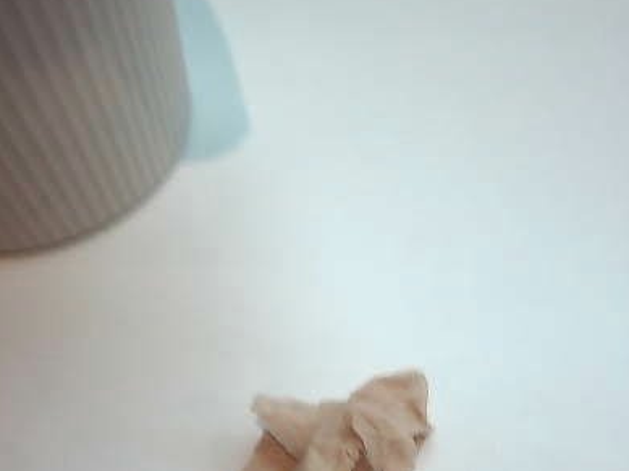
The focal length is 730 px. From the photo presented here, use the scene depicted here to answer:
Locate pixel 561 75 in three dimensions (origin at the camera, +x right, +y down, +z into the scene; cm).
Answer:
(15.1, -9.8, 46.2)

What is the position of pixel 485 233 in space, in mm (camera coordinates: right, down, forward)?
(91, -1, 396)

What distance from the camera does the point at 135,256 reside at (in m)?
0.40

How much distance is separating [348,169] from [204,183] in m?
0.09

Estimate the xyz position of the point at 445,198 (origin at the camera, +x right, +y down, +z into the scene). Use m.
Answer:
(0.072, -0.020, 0.412)

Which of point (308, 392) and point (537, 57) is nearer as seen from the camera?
point (308, 392)

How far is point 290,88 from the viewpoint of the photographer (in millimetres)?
471

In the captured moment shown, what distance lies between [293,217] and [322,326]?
0.07 m

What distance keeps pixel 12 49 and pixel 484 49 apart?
0.30m

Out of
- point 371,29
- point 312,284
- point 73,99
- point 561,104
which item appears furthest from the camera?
point 371,29

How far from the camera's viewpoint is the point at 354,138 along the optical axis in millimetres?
442

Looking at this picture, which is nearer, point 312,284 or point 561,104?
point 312,284

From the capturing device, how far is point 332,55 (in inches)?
19.14

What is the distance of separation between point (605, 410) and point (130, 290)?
9.46 inches

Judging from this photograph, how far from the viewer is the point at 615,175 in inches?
16.27

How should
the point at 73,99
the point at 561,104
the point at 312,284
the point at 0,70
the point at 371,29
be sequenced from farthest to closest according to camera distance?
the point at 371,29 → the point at 561,104 → the point at 312,284 → the point at 73,99 → the point at 0,70

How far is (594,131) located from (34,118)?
0.30 m

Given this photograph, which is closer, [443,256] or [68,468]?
[68,468]

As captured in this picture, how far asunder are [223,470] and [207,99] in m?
0.24

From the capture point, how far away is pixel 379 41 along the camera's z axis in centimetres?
49.2

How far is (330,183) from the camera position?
1.388 feet

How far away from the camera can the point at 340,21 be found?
1.658ft

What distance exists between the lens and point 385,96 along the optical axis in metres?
0.46
